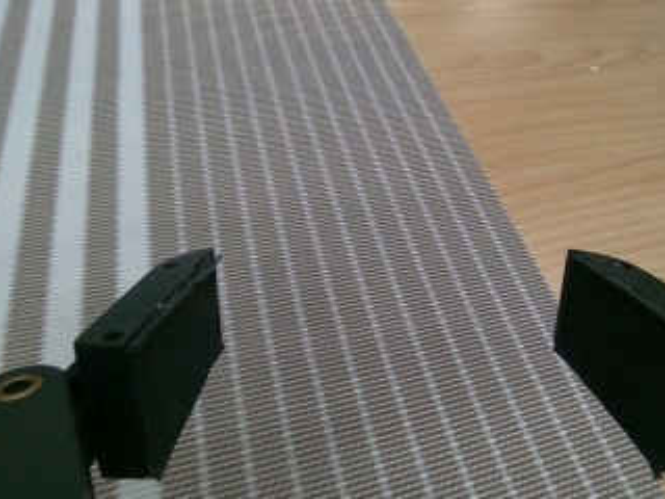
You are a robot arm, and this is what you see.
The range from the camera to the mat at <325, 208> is 7.5 inches.
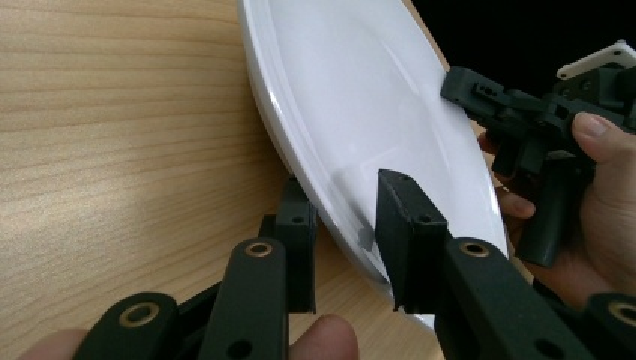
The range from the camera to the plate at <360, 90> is 7.3 inches.
